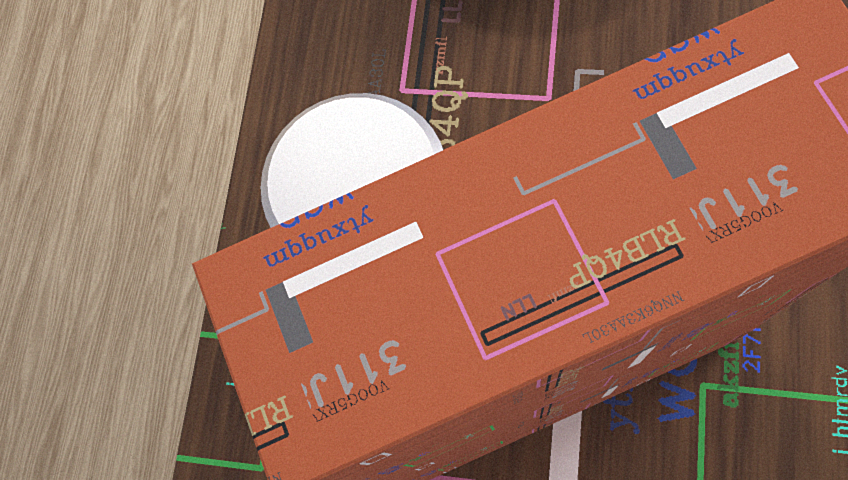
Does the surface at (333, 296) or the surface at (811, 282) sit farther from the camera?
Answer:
surface at (811, 282)
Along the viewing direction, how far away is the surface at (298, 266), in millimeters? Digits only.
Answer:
198
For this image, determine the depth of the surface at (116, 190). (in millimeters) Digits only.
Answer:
1153
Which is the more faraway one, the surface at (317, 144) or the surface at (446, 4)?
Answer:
surface at (446, 4)
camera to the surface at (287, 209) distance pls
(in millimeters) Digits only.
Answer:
315
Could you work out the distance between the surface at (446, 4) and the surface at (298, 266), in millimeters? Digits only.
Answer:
297
